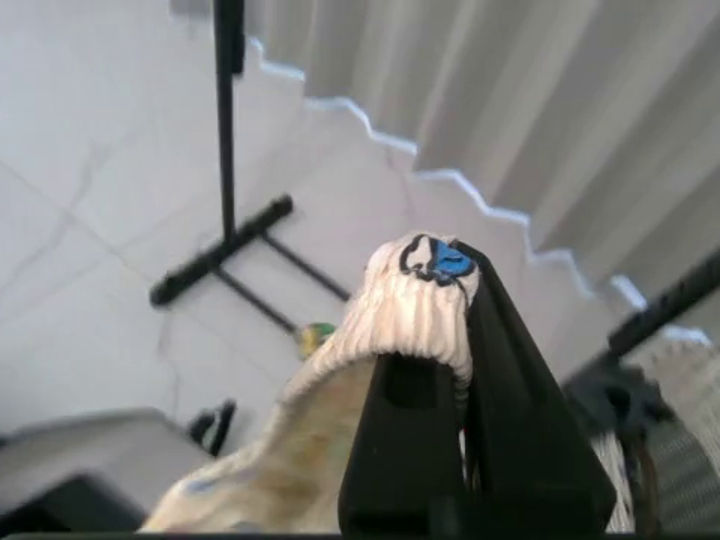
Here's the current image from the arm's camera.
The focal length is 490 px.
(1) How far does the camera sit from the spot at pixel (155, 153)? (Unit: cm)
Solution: The z-distance from the camera to the spot at pixel (155, 153) is 125.3cm.
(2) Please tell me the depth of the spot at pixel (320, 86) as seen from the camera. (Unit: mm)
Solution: The range from the camera to the spot at pixel (320, 86) is 1482mm.
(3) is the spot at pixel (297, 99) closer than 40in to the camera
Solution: no
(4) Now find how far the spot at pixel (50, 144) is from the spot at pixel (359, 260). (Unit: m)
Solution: The spot at pixel (359, 260) and the spot at pixel (50, 144) are 0.780m apart.
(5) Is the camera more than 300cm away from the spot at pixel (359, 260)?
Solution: no
